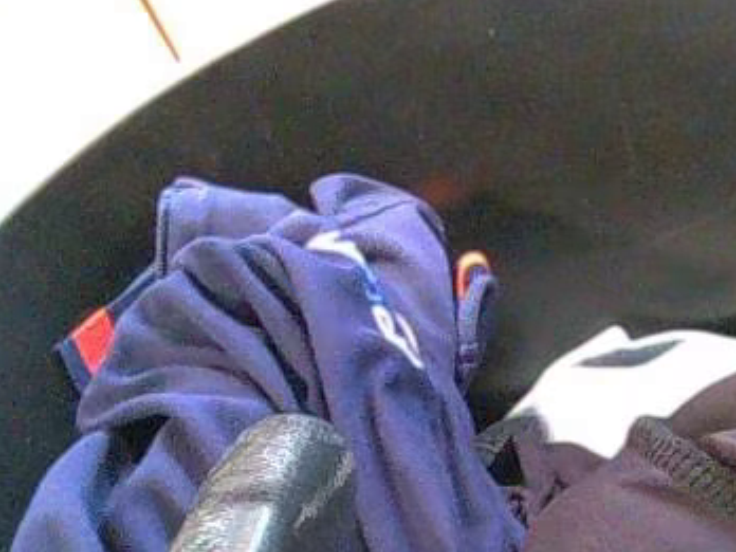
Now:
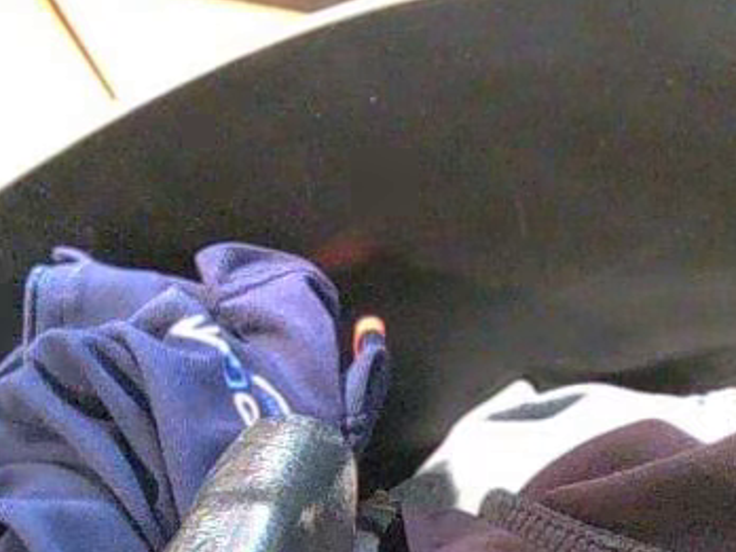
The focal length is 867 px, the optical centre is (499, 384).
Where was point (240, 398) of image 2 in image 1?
[377, 311]
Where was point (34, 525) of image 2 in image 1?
[199, 416]
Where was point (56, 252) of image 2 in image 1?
[177, 180]
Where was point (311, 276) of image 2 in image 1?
[421, 208]
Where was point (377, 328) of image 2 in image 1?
[482, 264]
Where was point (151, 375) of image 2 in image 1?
[300, 281]
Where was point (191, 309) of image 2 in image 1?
[325, 226]
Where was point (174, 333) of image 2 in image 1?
[312, 246]
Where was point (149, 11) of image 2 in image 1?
out of view
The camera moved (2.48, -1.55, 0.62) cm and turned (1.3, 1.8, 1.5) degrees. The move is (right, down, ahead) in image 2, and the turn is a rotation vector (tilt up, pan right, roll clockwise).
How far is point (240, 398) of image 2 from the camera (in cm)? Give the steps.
In image 1: (377, 311)
Lens distortion: small
Corrected for the turn = (377, 311) rotated by (-1.3, -1.8, -1.5) degrees = (348, 334)
Parallax in x = 348 - 240 = 108 px
Pixels from centre = 348 - 499 = -151 px
Depth = (focal length × move right - pixels from centre × move ahead) / parallax = (867 × 2.48 - (-151) × 0.62) / 108 = (2150.16 - (-93.62)) / 108 = 2243.78 / 108 = 20.8 cm
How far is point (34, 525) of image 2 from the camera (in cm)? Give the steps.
In image 1: (199, 416)
Lens distortion: small
Corrected for the turn = (199, 416) rotated by (-1.3, -1.8, -1.5) degrees = (169, 445)
Parallax in x = 169 - 34 = 135 px
Pixels from centre = 169 - 499 = -330 px
Depth = (focal length × move right - pixels from centre × move ahead) / parallax = (867 × 2.48 - (-330) × 0.62) / 135 = (2150.16 - (-204.6)) / 135 = 2354.76 / 135 = 17.4 cm
